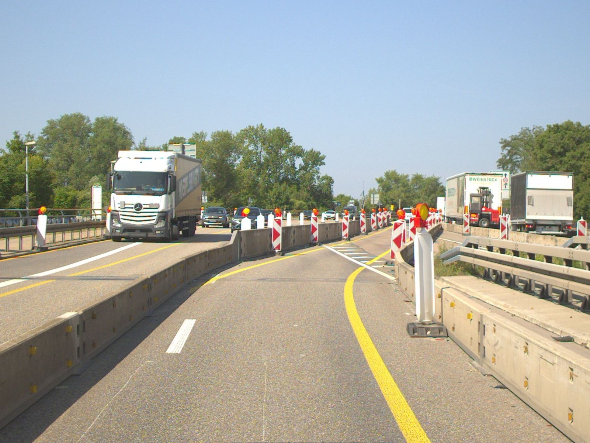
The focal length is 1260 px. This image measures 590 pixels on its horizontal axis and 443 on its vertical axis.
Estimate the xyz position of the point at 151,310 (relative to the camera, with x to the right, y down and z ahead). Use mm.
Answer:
(-1865, 1141, 16388)

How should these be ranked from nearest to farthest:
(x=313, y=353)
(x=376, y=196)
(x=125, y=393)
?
1. (x=125, y=393)
2. (x=313, y=353)
3. (x=376, y=196)

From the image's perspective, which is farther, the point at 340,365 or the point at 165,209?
the point at 165,209

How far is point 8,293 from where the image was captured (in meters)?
21.0

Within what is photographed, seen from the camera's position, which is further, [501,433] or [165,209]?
[165,209]

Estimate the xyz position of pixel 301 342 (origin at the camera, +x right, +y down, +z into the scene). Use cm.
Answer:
(7, 134, 1416)

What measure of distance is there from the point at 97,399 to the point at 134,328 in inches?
188

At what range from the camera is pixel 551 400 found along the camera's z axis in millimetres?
8935

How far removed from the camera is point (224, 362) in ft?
40.0

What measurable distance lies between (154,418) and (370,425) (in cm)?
154

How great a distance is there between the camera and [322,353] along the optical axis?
1300 cm

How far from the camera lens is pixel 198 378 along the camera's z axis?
11.0 metres

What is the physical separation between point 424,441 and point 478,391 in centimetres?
228

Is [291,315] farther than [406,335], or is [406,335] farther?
[291,315]

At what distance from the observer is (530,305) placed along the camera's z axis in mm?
18266

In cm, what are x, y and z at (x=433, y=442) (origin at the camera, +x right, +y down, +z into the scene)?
(89, 141, 815)

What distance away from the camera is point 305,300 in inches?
790

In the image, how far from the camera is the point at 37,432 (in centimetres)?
841

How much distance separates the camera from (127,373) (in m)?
11.3

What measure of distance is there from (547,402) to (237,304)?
10.3 meters

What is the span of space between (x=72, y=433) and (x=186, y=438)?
0.79 metres

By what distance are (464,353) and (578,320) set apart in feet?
11.2

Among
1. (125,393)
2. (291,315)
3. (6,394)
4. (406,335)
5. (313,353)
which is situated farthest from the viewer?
(291,315)
